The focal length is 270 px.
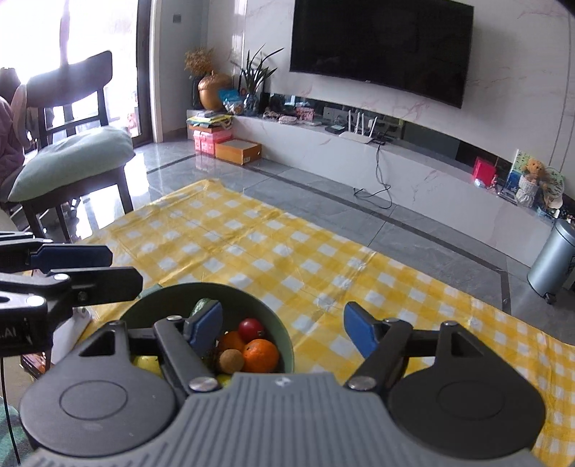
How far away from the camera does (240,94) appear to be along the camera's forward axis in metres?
2.072

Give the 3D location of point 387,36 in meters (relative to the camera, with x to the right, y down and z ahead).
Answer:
(0.606, -1.195, 1.234)

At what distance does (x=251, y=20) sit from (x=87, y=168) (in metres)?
1.929

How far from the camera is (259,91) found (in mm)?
1991

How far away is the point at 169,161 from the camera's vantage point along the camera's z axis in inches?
76.69

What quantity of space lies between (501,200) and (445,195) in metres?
0.349

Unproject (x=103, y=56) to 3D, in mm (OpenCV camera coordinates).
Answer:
(-766, -754, 748)

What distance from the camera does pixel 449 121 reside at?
53.57 inches

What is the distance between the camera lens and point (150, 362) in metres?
0.221

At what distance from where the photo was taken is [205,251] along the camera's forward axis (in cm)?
47.5

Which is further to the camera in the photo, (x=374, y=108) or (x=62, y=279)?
(x=374, y=108)

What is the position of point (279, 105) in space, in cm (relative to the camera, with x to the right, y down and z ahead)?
(-5.9, -104.5, 204.7)

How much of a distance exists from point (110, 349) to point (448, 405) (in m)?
0.097

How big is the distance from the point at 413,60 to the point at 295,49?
83.0 cm

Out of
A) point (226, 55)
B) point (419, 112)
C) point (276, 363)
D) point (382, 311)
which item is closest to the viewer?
point (276, 363)

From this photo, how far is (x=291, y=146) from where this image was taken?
183.2 cm

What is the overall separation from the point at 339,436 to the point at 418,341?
54 millimetres

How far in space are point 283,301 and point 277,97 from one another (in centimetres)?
205.2

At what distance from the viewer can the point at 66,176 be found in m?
0.605

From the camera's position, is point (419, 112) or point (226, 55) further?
point (226, 55)

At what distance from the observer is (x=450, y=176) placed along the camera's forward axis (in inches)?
51.33

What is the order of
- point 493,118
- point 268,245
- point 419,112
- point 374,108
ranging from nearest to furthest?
point 268,245, point 493,118, point 419,112, point 374,108
